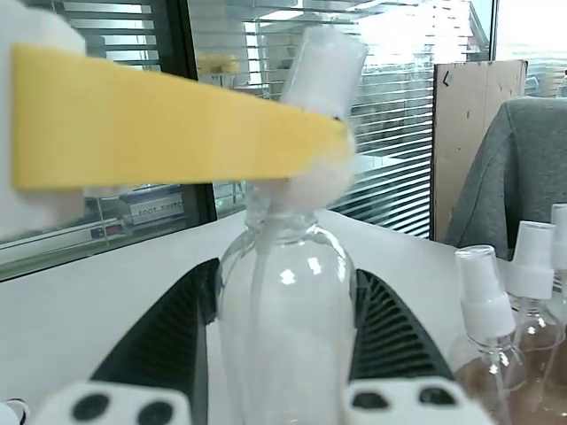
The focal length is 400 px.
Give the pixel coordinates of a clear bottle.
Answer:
(283, 350)

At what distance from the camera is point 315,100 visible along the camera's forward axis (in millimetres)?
92
